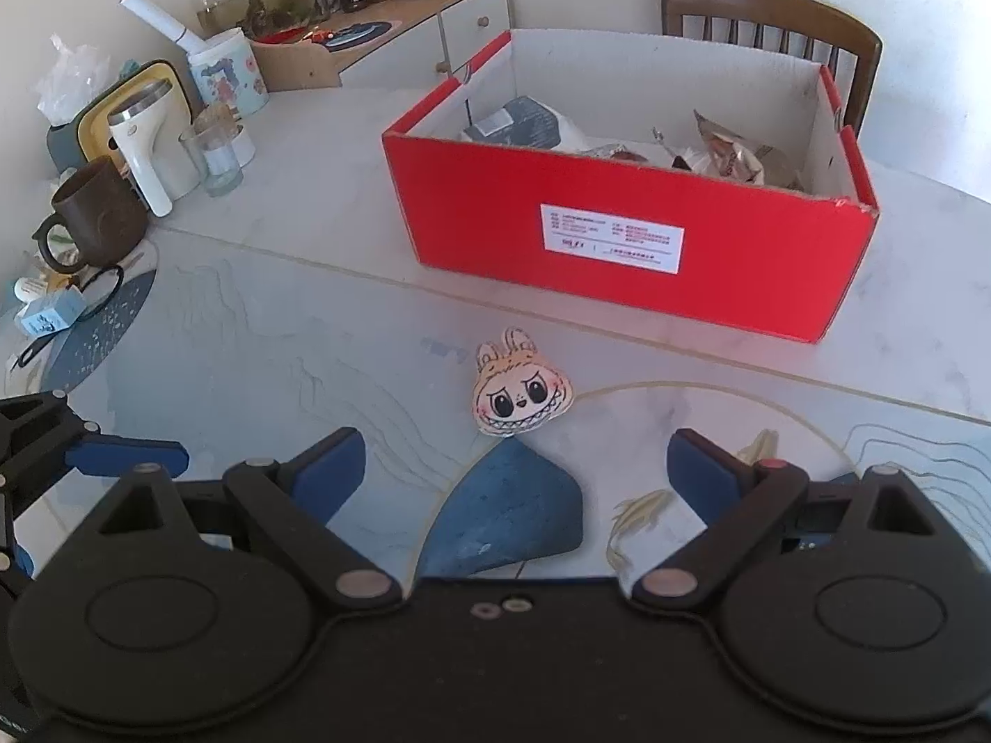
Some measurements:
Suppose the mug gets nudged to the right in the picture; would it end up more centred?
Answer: yes
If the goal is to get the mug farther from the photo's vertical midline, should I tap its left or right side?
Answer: right
